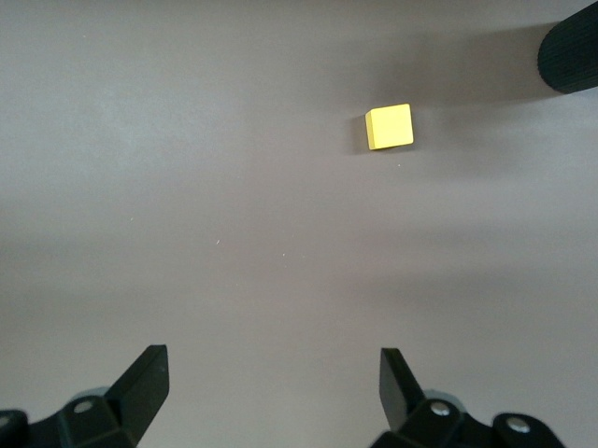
[INFO] fingertip offset to the yellow block (mm; count right and up and forward as positive): [+125, +154, +311]
